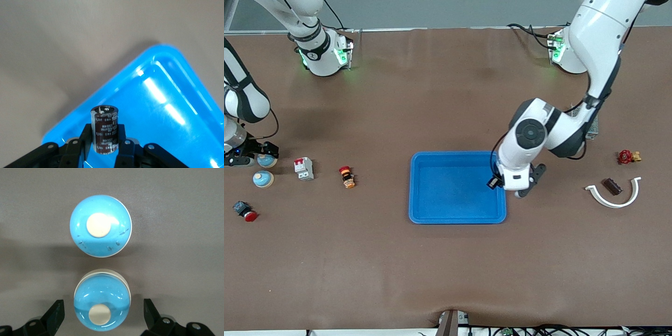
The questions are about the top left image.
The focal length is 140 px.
> how long is the capacitor at <104, 129> actually, not in the image
[A] 1.0 cm
[B] 2.9 cm
[C] 5.0 cm
[D] 1.7 cm
[C]
> More than 4 cm wide: is that true of the capacitor at <104, 129>?
[A] Yes
[B] No
[B]
> What depth does the camera see the capacitor at <104, 129> at?
[A] 13.0 cm
[B] 23.8 cm
[A]
